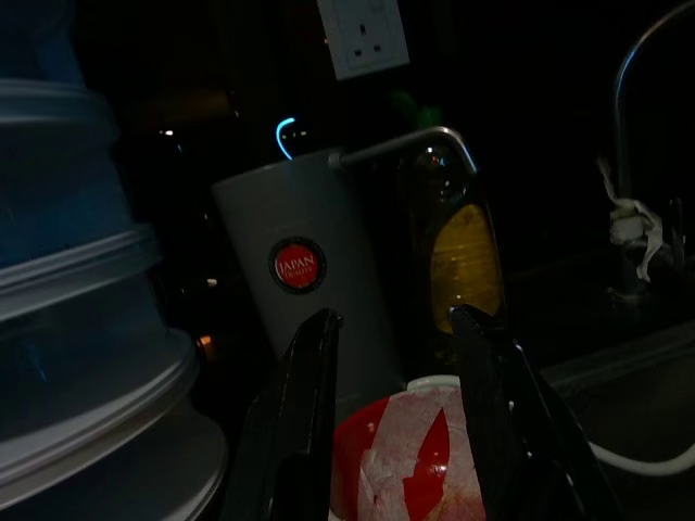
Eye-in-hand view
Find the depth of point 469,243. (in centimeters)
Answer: Point 469,243 sits about 45.8cm away.
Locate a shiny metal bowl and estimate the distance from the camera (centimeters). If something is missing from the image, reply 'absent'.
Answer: absent
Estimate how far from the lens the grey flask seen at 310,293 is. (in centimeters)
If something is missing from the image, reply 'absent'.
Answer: The grey flask seen at 310,293 sits about 36.8cm away.
